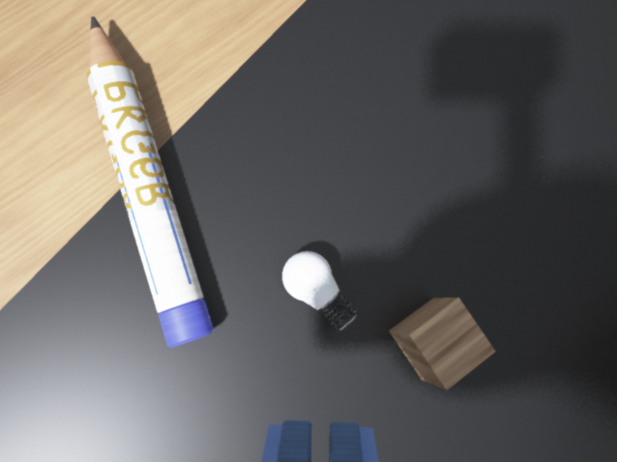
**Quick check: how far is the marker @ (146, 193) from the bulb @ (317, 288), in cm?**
7 cm.

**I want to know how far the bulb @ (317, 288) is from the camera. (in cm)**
18 cm.

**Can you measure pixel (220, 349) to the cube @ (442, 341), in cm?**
9 cm.

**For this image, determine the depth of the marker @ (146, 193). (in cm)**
17 cm.

